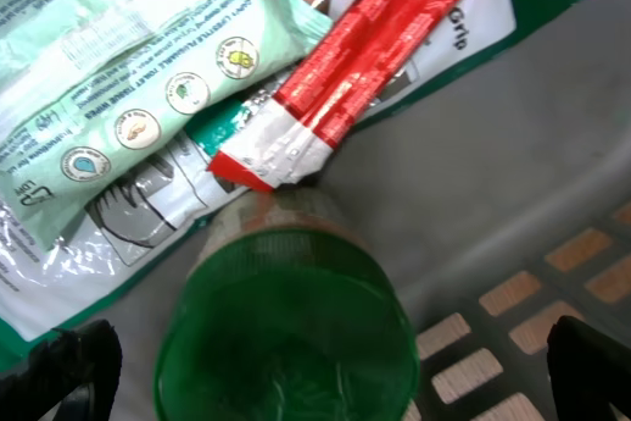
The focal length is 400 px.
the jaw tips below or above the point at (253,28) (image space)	Below.
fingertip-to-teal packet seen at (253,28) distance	0.099 m.
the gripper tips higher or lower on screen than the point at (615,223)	Lower.
